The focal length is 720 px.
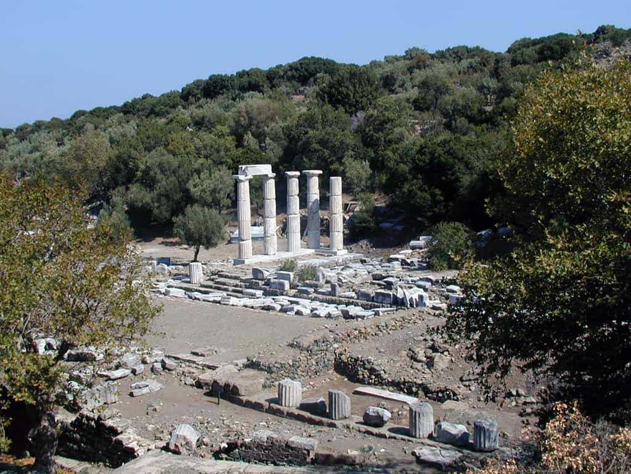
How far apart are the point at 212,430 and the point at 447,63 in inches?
2715

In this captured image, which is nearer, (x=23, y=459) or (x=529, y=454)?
(x=529, y=454)

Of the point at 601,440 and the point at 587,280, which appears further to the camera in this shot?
the point at 587,280

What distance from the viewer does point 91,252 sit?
13.0m

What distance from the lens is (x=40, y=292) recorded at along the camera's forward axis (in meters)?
11.9

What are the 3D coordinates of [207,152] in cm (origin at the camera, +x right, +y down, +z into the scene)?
(-772, -608, 5147)

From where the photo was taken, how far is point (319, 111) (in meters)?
49.8

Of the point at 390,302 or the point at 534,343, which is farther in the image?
the point at 390,302

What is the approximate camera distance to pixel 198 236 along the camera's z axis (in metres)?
35.2

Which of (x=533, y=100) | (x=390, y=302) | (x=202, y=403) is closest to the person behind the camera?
(x=533, y=100)

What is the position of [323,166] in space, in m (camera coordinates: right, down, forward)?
(0.50, -4.56, 46.41)

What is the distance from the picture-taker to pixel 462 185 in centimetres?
3628

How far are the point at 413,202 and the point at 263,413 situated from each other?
23.5 m

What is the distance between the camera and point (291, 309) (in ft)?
84.6

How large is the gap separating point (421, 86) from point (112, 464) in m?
53.6

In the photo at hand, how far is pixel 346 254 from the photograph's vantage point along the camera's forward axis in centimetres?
3525

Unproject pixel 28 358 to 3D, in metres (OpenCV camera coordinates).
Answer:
(-4.45, 1.88, 11.11)

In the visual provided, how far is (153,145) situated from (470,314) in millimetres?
46892

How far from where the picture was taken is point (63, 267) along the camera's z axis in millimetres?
12352

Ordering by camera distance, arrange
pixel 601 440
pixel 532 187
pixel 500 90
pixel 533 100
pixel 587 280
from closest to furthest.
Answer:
pixel 601 440
pixel 587 280
pixel 532 187
pixel 533 100
pixel 500 90

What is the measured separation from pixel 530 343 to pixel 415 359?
7.99 metres

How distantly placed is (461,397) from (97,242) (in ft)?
27.5

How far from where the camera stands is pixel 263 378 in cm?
1769
